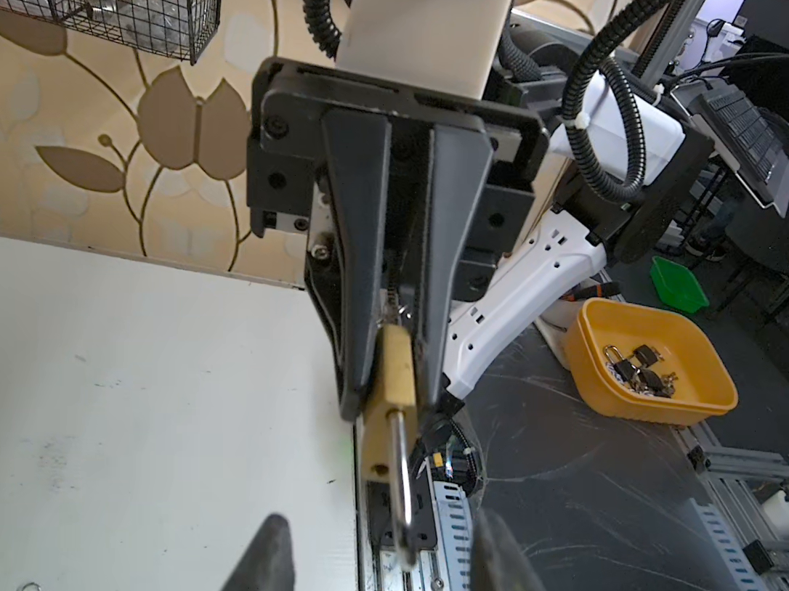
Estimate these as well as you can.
The camera is separated from the yellow bin located at (620, 325) by 796 mm.
Width-wise, the yellow bin located at (620, 325) comes in at 256 mm.
